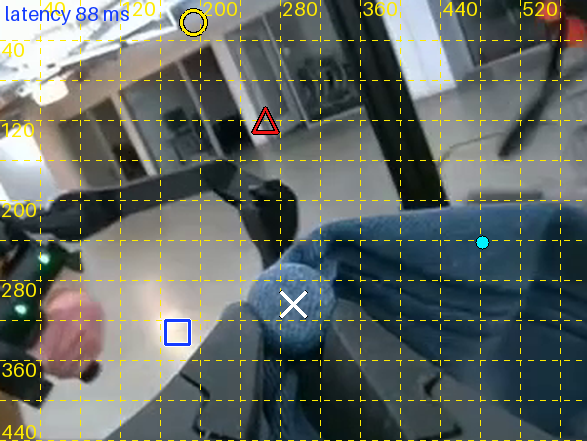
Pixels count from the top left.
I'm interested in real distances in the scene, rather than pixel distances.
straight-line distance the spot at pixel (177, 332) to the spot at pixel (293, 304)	3.6 m
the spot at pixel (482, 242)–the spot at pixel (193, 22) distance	6.0 m
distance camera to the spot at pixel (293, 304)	0.1 m
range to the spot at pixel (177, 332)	3.5 m
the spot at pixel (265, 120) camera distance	6.0 m
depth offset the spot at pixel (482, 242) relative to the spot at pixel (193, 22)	-5.5 m
